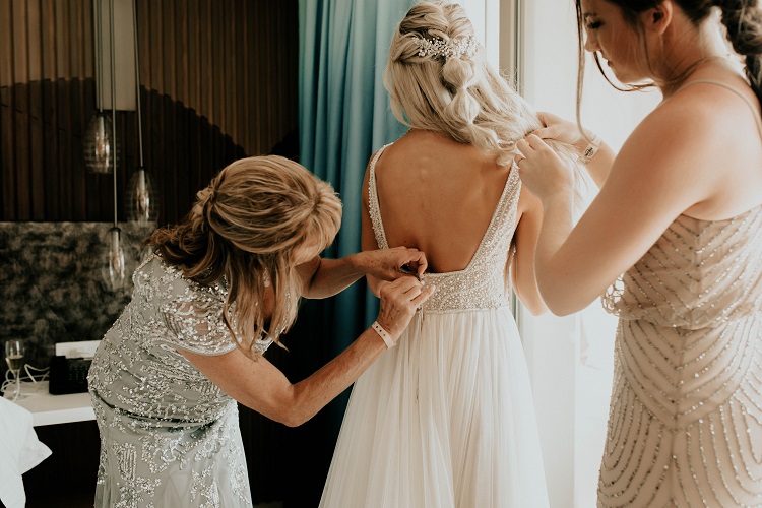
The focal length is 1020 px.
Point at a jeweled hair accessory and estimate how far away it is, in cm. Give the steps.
Position in the image: (446, 47)
Edges: (418, 47), (478, 47)
Apparent span = 478 − 418 = 60 px
True span ≈ 13.1 cm
Distance from the camera = focal length × true span ÷ apparent span = 1020 × 13.1 ÷ 60 = 222.7 cm
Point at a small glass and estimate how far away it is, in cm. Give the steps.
Position in the image: (15, 362)
Edges: (13, 338), (17, 398)
Apparent span = √((17 − 13)² + (398 − 338)²) = 60 px
True span ≈ 20.0 cm
Distance from the camera = focal length × true span ÷ apparent span = 1020 × 20.0 ÷ 60 = 340.0 cm
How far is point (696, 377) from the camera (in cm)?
163.0
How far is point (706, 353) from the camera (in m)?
1.630
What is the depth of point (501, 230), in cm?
222.3
